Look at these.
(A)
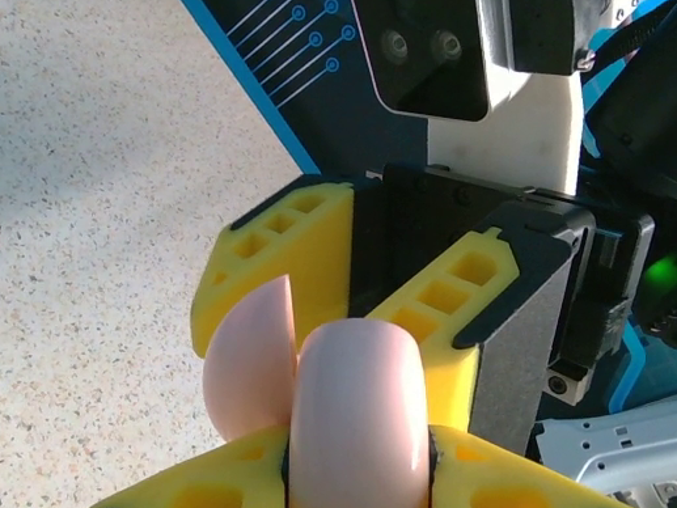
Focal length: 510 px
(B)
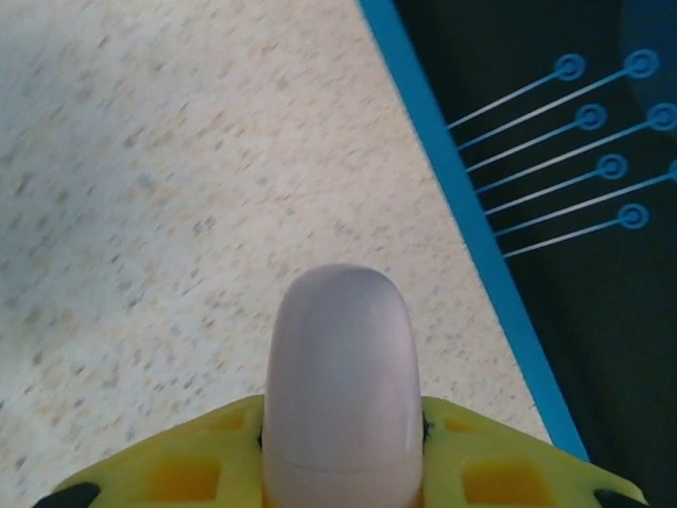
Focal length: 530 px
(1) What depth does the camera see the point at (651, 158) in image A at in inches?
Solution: 6.9
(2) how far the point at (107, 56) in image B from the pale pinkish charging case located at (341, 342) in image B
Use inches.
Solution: 6.8
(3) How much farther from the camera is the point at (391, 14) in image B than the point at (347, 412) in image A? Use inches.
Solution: 13.2
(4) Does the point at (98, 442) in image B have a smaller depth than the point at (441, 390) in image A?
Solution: no
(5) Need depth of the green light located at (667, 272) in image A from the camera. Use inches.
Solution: 8.3
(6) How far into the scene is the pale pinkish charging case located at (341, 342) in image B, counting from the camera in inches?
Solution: 2.7
